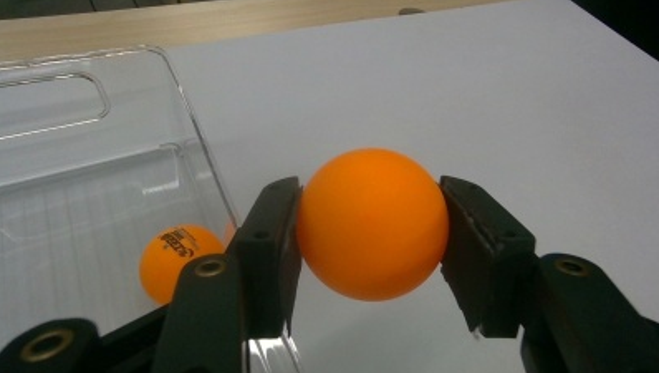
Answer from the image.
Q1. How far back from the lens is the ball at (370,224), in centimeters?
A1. 7.1

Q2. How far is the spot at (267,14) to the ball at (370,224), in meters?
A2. 0.385

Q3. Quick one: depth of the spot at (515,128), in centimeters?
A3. 32.2

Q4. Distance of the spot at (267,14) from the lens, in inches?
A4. 15.5

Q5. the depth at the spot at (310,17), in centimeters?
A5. 40.4

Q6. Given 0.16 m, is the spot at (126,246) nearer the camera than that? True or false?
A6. false

